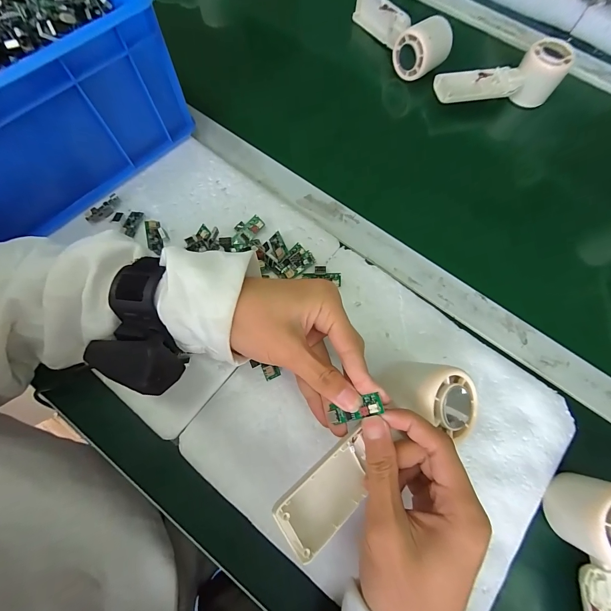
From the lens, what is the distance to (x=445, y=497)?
0.589ft

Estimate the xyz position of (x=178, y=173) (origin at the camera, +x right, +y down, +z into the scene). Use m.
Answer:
(-0.145, -0.150, 0.352)

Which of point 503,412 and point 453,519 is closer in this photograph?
point 453,519

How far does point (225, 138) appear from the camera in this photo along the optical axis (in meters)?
0.385

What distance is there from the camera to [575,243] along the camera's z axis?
1.349ft

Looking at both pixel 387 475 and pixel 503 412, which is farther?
pixel 503 412

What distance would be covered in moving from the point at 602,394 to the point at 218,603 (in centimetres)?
52.5

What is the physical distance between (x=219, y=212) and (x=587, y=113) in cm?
73.4

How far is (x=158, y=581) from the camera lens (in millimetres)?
298

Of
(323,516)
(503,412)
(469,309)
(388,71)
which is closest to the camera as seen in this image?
(323,516)

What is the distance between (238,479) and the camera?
0.259 m

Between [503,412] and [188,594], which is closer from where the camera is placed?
[503,412]

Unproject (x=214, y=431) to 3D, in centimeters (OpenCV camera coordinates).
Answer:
(-7.9, 11.1, 27.1)

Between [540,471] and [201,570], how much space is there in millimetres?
478

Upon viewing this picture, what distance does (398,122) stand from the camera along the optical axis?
488 mm

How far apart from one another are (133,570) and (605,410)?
1.541 feet

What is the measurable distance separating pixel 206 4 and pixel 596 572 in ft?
2.732

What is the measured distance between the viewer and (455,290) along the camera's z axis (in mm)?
328

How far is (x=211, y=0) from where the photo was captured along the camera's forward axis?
49.9cm

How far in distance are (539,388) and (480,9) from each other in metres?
0.567

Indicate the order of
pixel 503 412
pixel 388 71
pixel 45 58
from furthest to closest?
pixel 388 71
pixel 503 412
pixel 45 58

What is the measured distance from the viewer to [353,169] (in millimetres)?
610

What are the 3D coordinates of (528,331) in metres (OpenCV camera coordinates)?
(0.227, 0.027, 0.315)
